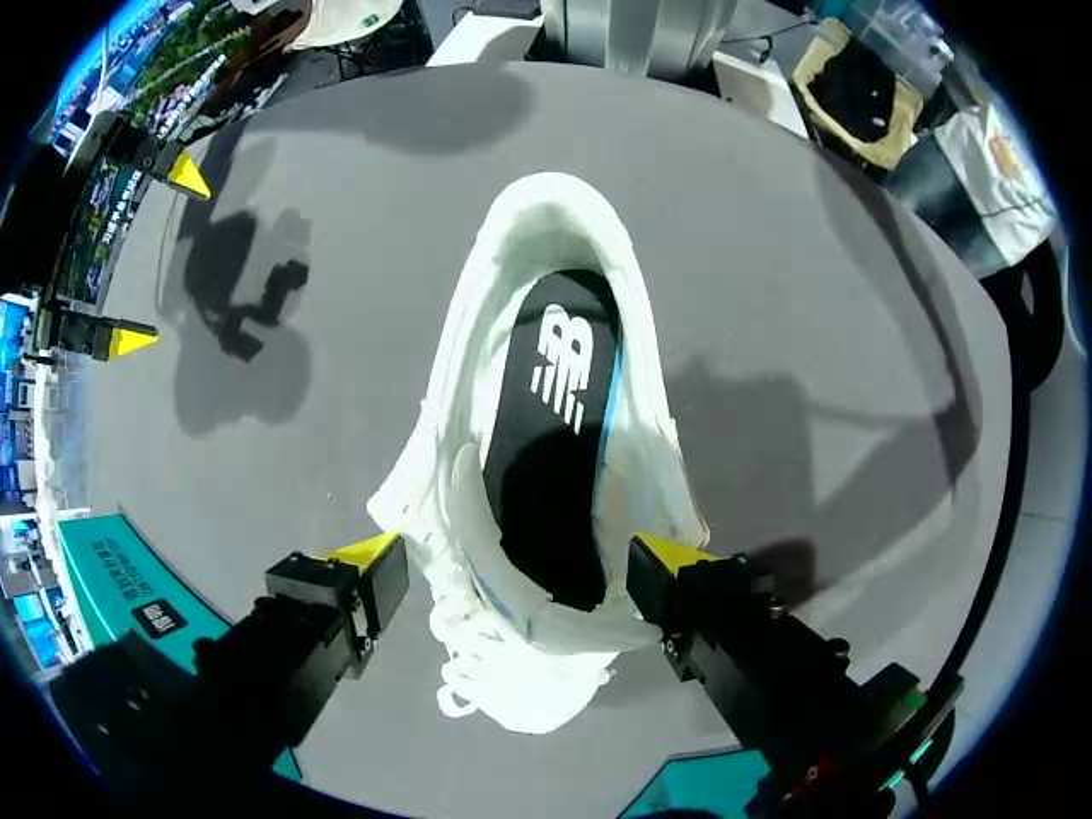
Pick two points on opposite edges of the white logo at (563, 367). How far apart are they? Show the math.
Actual span ~ 2.1 cm
Opposite edges: (546, 365), (590, 372)
Span in the image = sqrt((590 - 546)**2 + (372 - 365)**2) = 45 px
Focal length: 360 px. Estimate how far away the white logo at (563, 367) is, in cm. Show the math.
Depth = focal length * actual span / span in the image = 360 * 2.1 / 45 = 16.8 cm
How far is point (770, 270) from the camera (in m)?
0.207
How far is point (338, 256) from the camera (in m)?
0.229
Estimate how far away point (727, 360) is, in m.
0.207
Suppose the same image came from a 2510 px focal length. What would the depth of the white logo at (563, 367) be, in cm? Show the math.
Depth = focal length * actual span / span in the image = 2510 * 2.1 / 45 = 117.1 cm
